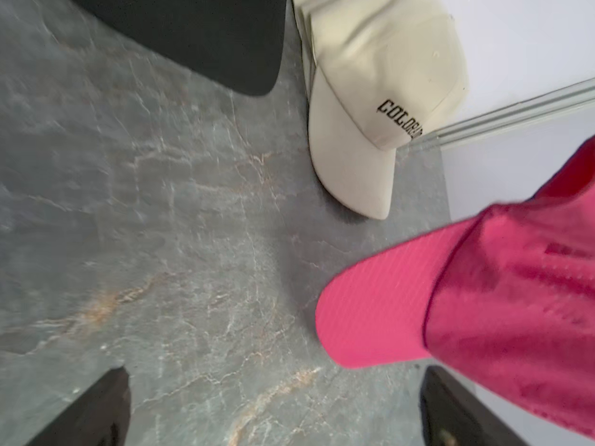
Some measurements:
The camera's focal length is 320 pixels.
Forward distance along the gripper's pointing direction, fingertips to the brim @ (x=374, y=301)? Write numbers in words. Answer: Nine centimetres
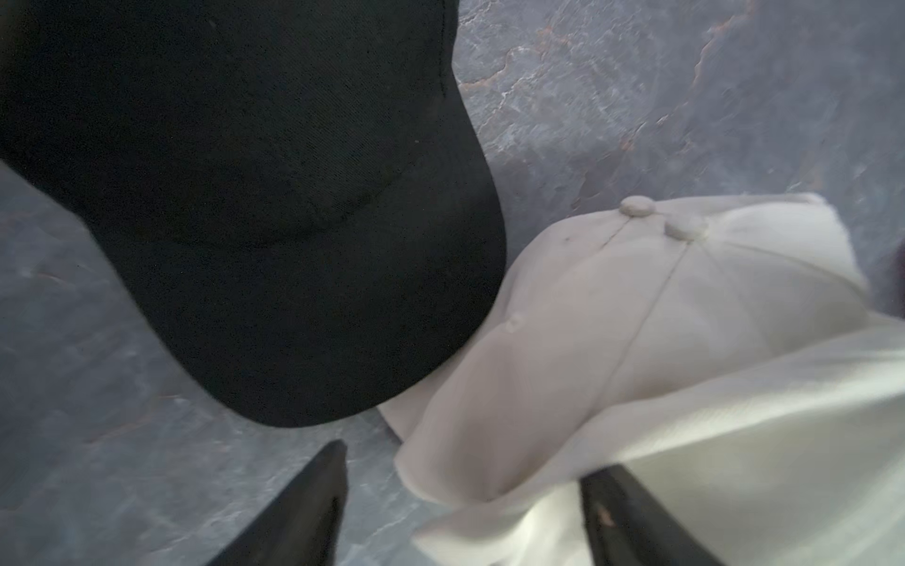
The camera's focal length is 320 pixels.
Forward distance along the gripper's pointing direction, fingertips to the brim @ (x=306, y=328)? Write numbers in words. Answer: Five centimetres
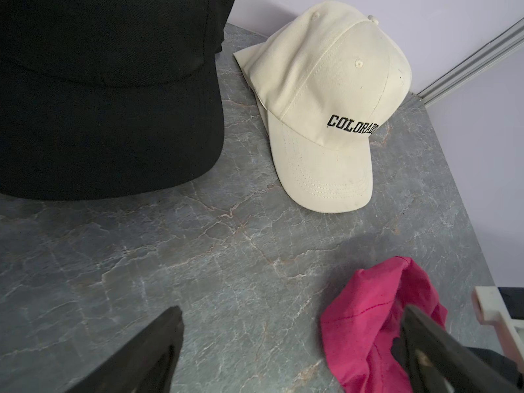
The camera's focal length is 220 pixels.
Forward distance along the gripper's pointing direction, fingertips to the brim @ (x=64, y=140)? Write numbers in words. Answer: Eight centimetres
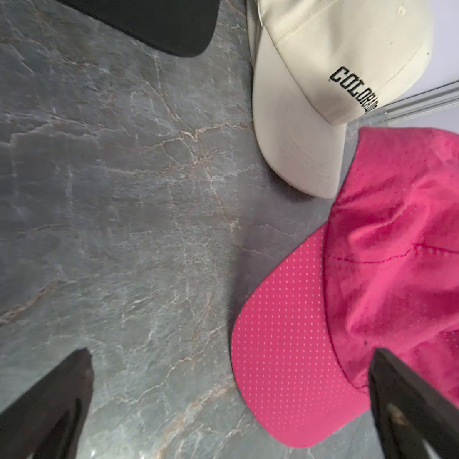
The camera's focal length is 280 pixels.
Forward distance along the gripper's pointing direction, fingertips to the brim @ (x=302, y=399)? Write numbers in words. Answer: Five centimetres
